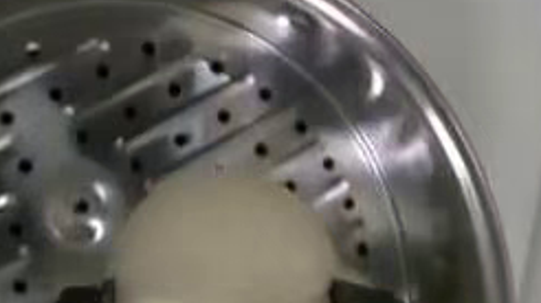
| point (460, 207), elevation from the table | 215 mm |
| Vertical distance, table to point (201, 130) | 151 mm |
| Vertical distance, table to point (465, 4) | 0 mm |
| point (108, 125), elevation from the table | 149 mm |
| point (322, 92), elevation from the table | 170 mm |
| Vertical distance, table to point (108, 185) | 149 mm |
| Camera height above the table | 475 mm |
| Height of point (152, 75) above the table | 150 mm |
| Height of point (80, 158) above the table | 148 mm |
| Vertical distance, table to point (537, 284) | 0 mm |
